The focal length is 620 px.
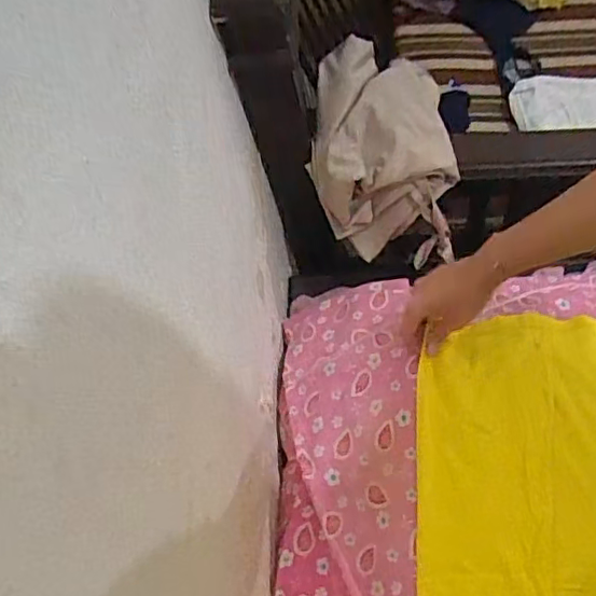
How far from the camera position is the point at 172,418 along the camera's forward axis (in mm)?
406

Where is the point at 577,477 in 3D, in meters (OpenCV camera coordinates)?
(0.262, 0.167, 0.536)

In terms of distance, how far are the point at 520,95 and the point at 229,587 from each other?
834 mm

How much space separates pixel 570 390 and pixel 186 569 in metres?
0.397

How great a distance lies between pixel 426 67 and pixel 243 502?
0.797 m

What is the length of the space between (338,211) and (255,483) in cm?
34.1

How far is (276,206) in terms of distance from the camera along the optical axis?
0.826 m

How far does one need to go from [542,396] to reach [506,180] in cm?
29.9

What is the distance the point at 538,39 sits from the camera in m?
1.043

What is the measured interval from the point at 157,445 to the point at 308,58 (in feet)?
1.749

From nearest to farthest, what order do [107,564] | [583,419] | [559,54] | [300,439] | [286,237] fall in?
[107,564] → [583,419] → [300,439] → [286,237] → [559,54]

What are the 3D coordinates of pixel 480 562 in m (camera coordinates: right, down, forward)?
(0.159, 0.232, 0.504)

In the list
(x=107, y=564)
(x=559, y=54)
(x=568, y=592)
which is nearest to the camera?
(x=107, y=564)

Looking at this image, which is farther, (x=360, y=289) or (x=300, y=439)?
(x=360, y=289)

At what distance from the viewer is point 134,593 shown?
1.047 feet

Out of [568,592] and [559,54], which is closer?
[568,592]

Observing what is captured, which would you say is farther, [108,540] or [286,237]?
[286,237]

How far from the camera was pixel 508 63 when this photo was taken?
1032 millimetres

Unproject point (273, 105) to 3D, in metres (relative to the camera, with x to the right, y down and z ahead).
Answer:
(-0.018, -0.193, 0.720)

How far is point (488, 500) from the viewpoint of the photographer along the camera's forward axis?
1.739 ft

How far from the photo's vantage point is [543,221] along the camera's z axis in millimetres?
486

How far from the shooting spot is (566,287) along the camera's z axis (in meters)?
0.718

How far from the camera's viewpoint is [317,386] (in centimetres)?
70.2
